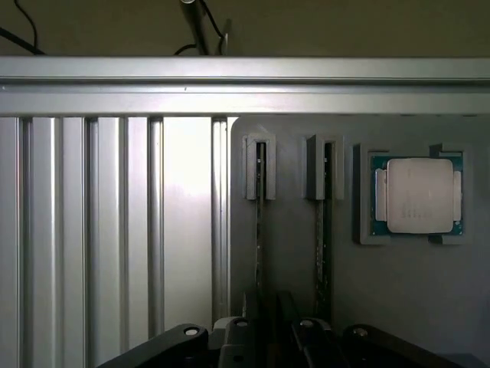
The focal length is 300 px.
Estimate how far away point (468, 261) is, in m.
0.180
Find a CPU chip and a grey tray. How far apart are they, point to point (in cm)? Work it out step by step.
CPU chip: at (417, 195), depth ≈ 16.7 cm
Grey tray: at (398, 307), depth ≈ 17.9 cm
Gap in the image plane ≈ 6.8 cm
Depth gap = 17.9 - 16.7 = 1.2 cm
Total distance = √(gap in the image plane² + depth gap²) = √(6.8² + 1.2²) = 6.9 cm
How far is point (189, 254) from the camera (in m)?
0.190
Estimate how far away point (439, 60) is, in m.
0.190
